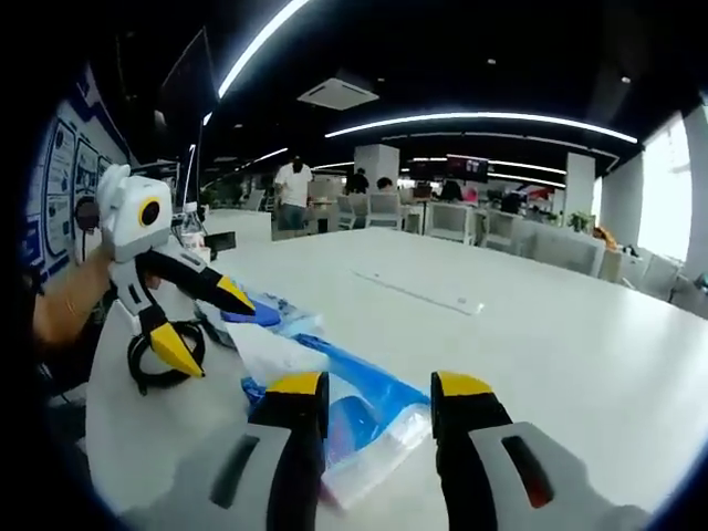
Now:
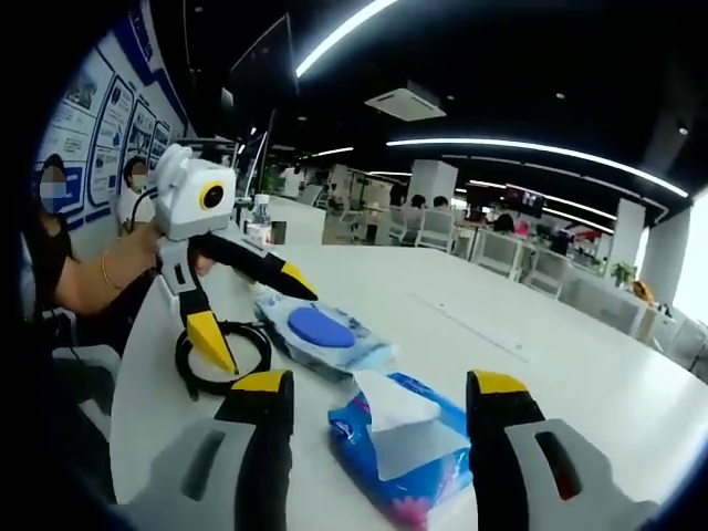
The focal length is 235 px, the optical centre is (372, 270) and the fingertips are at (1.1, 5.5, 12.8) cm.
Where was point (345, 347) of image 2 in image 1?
[272, 325]
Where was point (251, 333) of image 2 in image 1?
[190, 329]
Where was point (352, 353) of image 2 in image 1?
[276, 329]
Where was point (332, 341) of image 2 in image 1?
[258, 321]
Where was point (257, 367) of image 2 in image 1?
[197, 357]
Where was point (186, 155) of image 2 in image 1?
[124, 174]
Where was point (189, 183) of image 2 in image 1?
[128, 202]
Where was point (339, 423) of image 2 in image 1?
[250, 390]
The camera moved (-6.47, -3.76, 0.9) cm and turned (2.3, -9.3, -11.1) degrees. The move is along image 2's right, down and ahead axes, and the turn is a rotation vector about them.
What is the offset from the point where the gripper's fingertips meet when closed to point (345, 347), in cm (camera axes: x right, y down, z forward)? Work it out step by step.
Same point in image 1: (272, 325)
Lens distortion: too large to triangulate
Depth ≈ 29.0 cm
Right of the camera ≈ -3.5 cm
Down from the camera ≈ 10.1 cm
Offset = (right, down, depth) − fingertips = (-3.5, 10.1, 29.0) − (1.1, 5.5, 12.8) = (-4.6, 4.6, 16.2) cm
Between the fingers? no
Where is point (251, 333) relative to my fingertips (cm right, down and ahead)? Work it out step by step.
Same point in image 1: (190, 329)
Lens distortion: too large to triangulate
Depth ≈ 27.9 cm
Right of the camera ≈ -16.4 cm
Down from the camera ≈ 8.6 cm
Offset = (right, down, depth) − fingertips = (-16.4, 8.6, 27.9) − (1.1, 5.5, 12.8) = (-17.5, 3.1, 15.1) cm
Between the fingers? no
